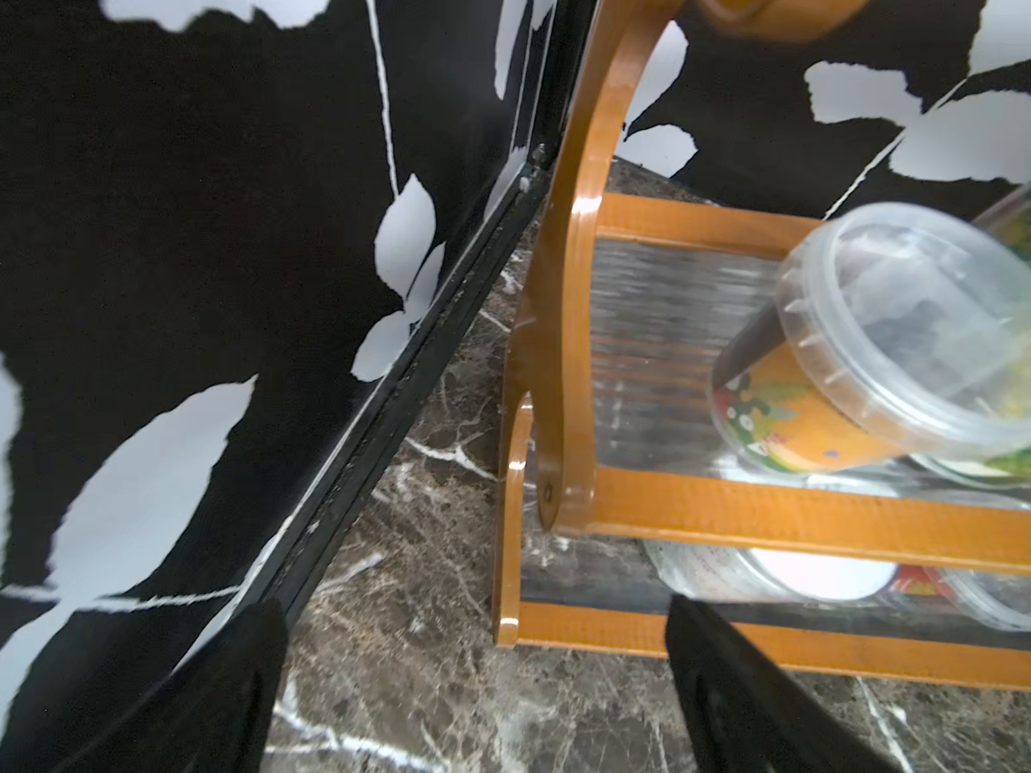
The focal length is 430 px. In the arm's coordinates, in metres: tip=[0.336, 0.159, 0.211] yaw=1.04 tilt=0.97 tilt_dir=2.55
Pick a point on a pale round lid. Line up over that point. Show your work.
Pale round lid: pixel (830, 578)
Spot straight below the gripper: (450, 625)
Error right in the image ≈ 0.154 m
Error up in the image ≈ 0.016 m
Image right, in the arm's axes = (cos(yaw), sin(yaw)) = (cos(1.04), sin(1.04)) = (0.506, 0.862)
Image up, in the arm's axes = (-sin(yaw), cos(yaw)) = (-0.862, 0.506)
Move = error right × image right + error up × image up = 0.154 × (0.506, 0.862) + 0.016 × (-0.862, 0.506) = (0.064, 0.141) m
New position = tip + move = (0.336, 0.159) + (0.064, 0.141) = (0.400, 0.300) m
Length of the move = √(0.064² + 0.141²) = 0.155 m
Lined up before the move (within 0.02 m)? 0.155 ≥ 0.02, so no
